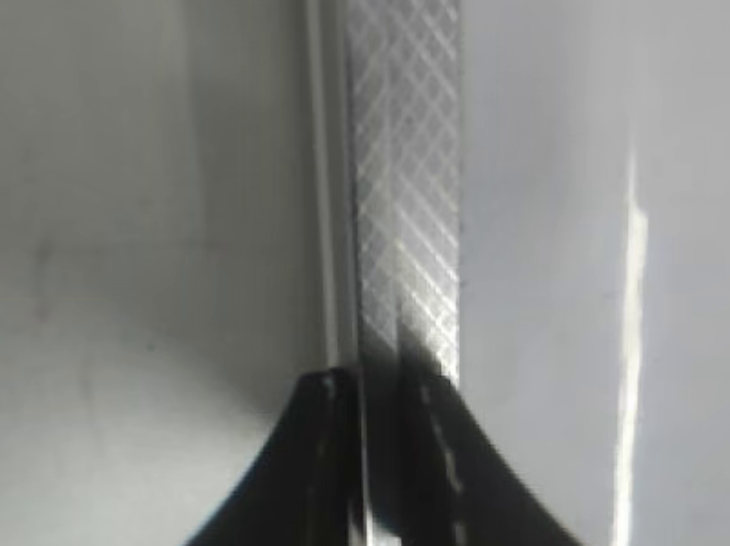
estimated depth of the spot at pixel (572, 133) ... 12.3 centimeters.
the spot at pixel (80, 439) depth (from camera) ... 11.6 centimeters.
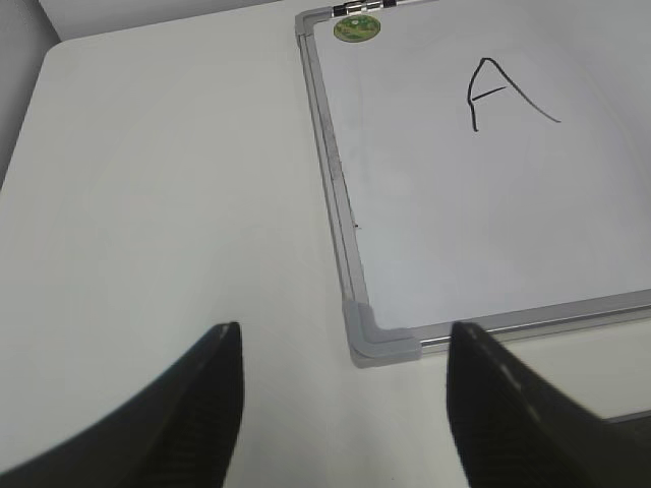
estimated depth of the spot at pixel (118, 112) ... 54.7 centimeters.
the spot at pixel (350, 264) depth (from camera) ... 39.3 centimeters.
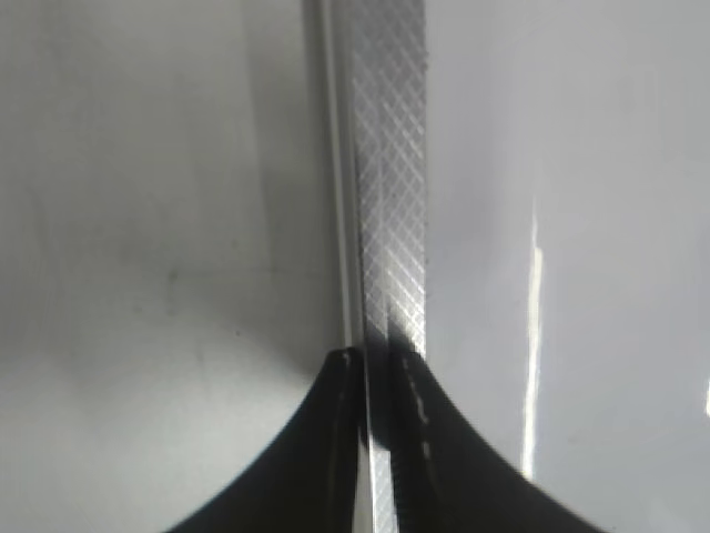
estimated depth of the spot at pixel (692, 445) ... 17.3 centimeters.
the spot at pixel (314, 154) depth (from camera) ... 10.9 centimeters.
